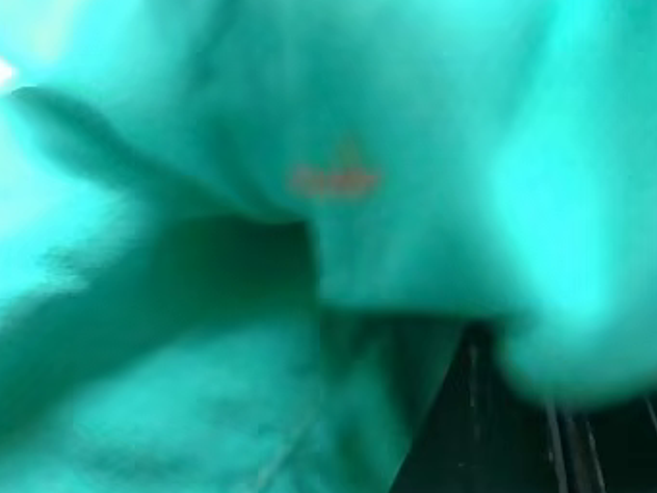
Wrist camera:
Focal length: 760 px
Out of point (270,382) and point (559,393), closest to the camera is point (559,393).
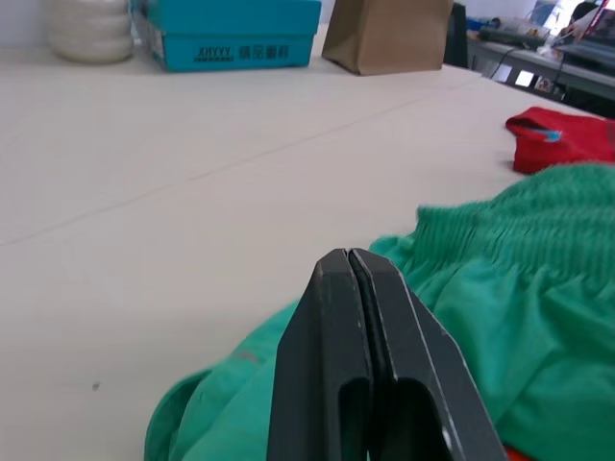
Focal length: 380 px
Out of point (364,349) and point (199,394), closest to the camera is point (364,349).
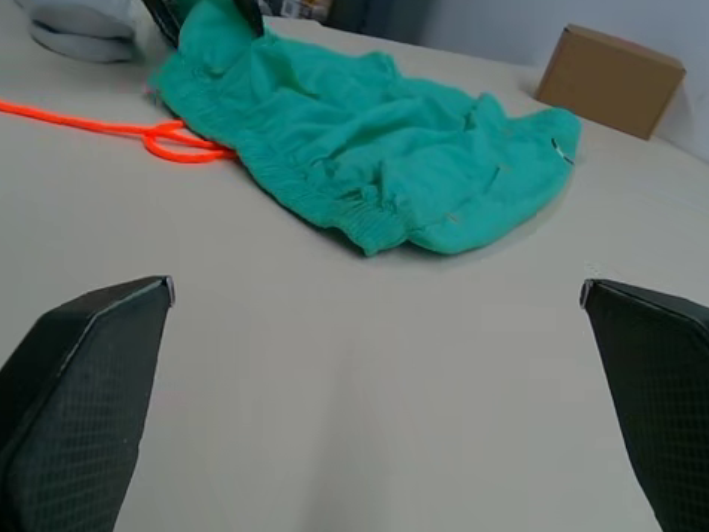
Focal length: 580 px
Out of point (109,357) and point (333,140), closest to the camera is point (109,357).
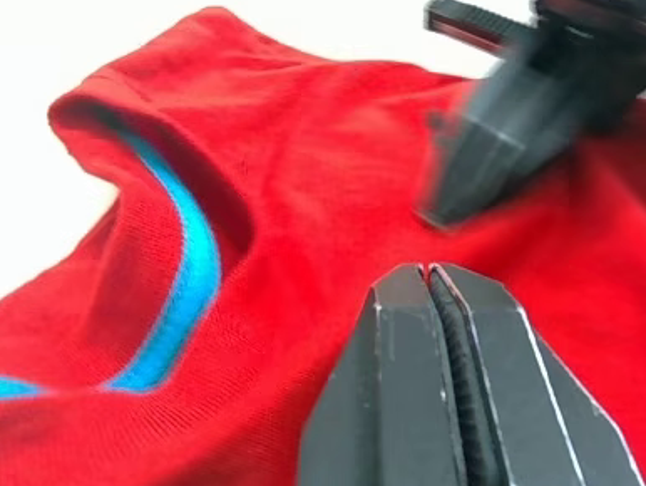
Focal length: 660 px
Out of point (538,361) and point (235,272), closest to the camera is point (538,361).
